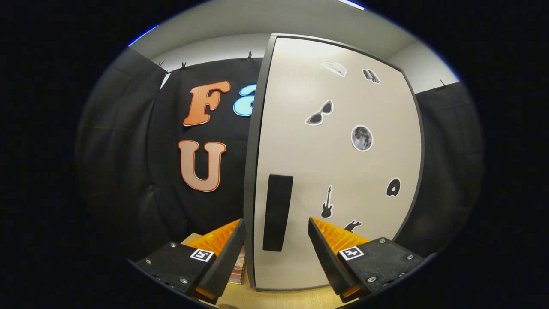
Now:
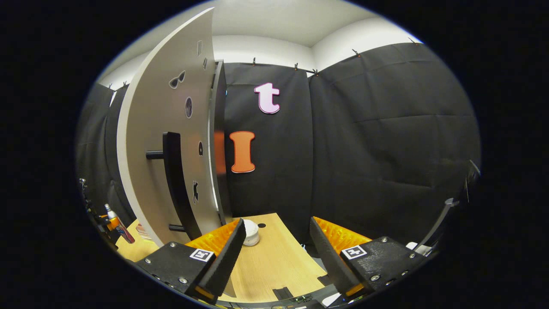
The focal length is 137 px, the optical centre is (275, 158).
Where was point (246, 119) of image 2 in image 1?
hidden
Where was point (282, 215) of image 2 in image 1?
hidden
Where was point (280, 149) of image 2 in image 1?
hidden
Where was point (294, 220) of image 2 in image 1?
hidden
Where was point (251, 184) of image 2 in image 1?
hidden
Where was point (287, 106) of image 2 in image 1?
hidden
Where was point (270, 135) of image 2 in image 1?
hidden
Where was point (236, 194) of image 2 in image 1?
hidden
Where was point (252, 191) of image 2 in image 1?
hidden
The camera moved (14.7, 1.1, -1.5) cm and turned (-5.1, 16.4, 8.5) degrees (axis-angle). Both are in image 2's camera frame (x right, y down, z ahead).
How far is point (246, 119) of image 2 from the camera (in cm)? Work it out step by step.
Same point in image 1: hidden, so can't triangulate
Depth by eye ≈ 28.9 cm
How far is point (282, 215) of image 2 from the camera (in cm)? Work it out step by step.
Same point in image 1: hidden, so can't triangulate
Depth by eye ≈ 33.8 cm
